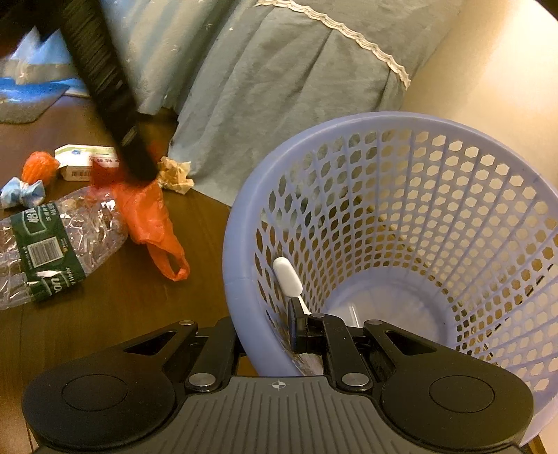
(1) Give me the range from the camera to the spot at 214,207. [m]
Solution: Its depth is about 0.411 m.
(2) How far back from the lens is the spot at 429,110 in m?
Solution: Approximately 0.547 m.
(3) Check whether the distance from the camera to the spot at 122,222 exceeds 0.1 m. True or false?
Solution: True.
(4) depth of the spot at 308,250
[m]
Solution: 0.205 m from the camera.
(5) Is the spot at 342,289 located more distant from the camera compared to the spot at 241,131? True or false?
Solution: False.
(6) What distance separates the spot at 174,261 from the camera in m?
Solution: I'd say 0.251 m.
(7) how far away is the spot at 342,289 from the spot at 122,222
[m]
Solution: That's roughly 0.225 m.
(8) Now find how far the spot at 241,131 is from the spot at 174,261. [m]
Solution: Close to 0.263 m.
